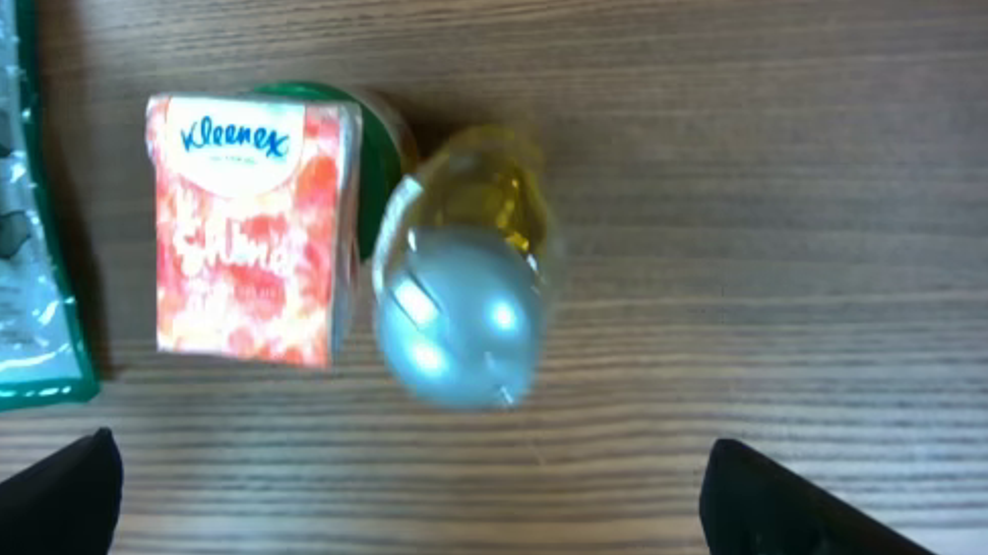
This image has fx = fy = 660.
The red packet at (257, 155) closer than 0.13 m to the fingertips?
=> Yes
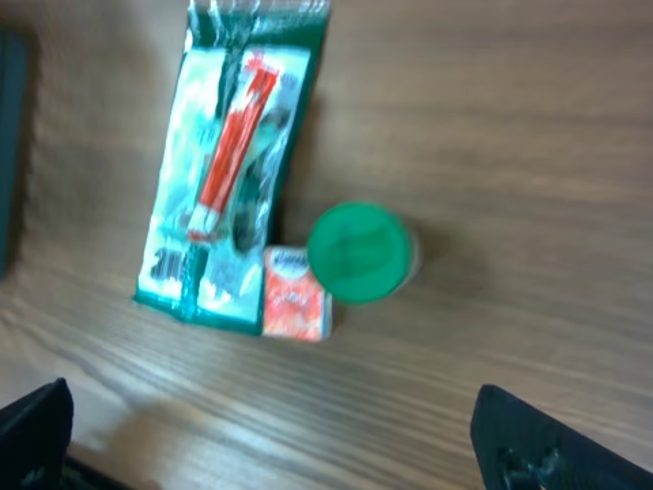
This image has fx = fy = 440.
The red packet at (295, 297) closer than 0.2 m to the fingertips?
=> No
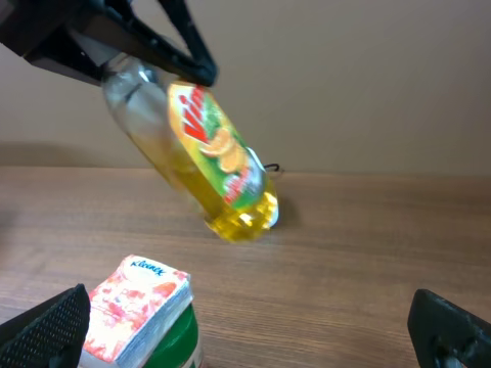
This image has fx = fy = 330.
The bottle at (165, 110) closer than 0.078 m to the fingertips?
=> No
